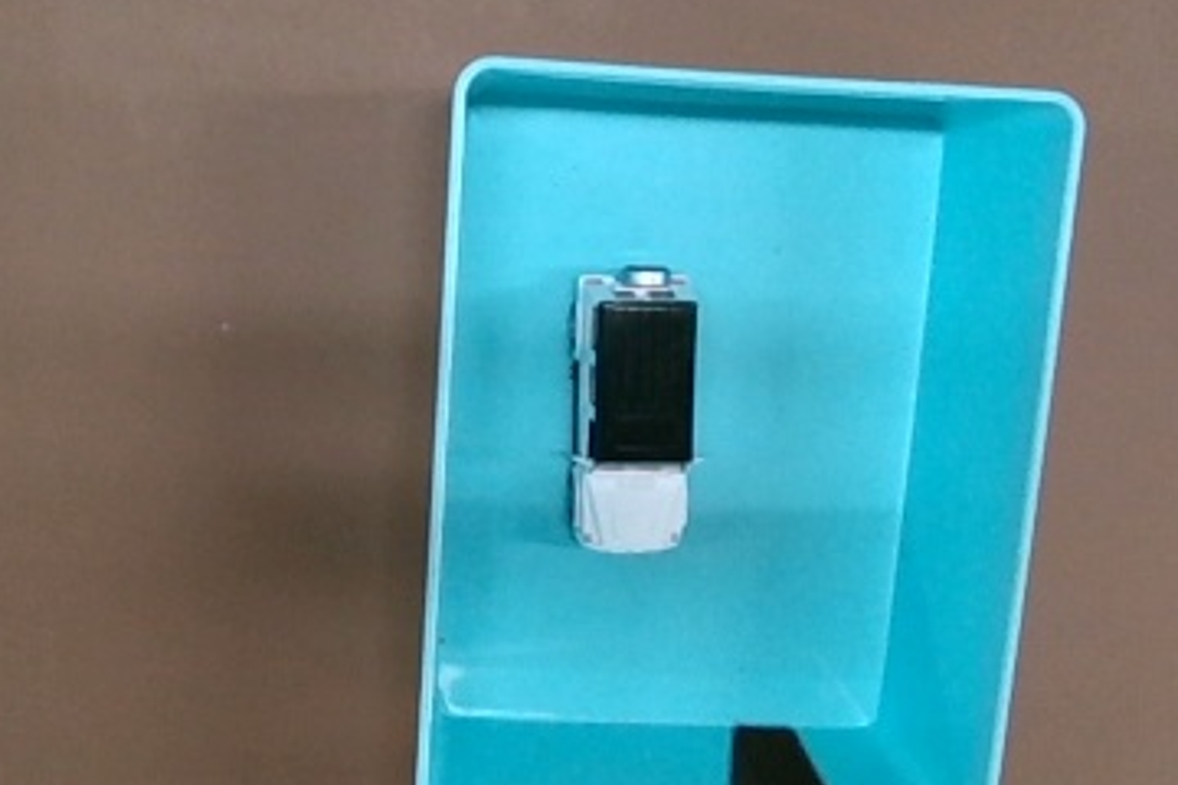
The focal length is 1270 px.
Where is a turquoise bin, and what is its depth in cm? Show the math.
Location: (872, 233)
Endpoints: (436, 454), (1034, 490)
Size in the image = sqrt((1034 - 436)^2 + (490 - 454)^2) = 599 px
Actual size ≈ 25.5 cm
Distance = focal length * actual size / size in the image = 1270 * 25.5 / 599 = 54.1 cm
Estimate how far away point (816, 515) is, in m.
0.60
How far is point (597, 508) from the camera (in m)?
0.57
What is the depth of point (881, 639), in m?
0.61
